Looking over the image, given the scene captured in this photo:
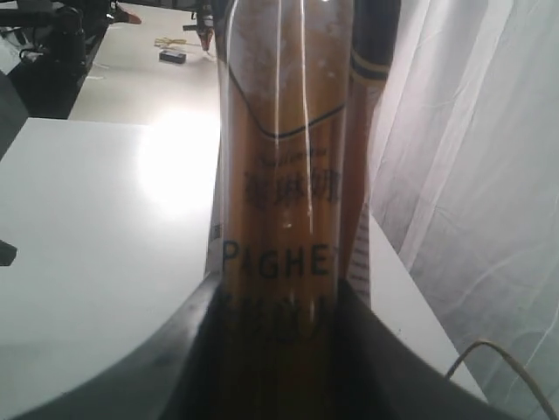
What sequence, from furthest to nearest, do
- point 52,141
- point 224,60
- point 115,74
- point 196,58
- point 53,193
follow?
point 196,58 → point 115,74 → point 52,141 → point 53,193 → point 224,60

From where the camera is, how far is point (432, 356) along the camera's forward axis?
0.642m

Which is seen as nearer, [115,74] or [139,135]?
[139,135]

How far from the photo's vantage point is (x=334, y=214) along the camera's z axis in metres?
0.107

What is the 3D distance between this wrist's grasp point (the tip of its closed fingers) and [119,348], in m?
0.517

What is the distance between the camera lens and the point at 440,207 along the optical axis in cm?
86.3

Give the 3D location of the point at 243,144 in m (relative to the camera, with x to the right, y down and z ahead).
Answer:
(-0.009, -0.012, 0.107)

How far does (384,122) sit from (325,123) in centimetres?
103.6

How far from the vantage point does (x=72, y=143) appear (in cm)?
96.3

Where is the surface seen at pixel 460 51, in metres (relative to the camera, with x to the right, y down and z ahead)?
(0.336, -0.260, 0.802)

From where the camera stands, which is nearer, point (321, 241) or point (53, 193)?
point (321, 241)

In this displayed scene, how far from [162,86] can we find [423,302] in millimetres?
972

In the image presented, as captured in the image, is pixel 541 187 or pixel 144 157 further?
pixel 144 157

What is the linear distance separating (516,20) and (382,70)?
69.8 centimetres

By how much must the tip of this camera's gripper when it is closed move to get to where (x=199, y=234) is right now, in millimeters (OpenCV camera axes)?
(-142, 44, 657)

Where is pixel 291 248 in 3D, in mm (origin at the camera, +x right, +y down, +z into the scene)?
(3, 14, 105)

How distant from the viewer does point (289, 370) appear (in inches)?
4.09

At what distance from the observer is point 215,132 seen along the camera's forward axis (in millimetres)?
1116

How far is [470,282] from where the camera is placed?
77.5 centimetres

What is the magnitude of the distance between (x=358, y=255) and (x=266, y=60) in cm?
5.5

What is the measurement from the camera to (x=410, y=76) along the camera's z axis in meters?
0.977

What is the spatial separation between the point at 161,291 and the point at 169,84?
2.760ft

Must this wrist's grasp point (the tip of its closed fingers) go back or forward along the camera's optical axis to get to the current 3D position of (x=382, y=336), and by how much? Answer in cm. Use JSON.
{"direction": "back", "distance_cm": 3.4}

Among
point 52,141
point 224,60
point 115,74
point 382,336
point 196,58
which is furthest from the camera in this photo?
point 196,58

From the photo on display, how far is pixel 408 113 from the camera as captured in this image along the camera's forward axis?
0.981 metres

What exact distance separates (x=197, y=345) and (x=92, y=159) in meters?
0.930

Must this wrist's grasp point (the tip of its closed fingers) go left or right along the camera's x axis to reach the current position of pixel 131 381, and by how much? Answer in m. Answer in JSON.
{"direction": "left", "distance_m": 0.022}
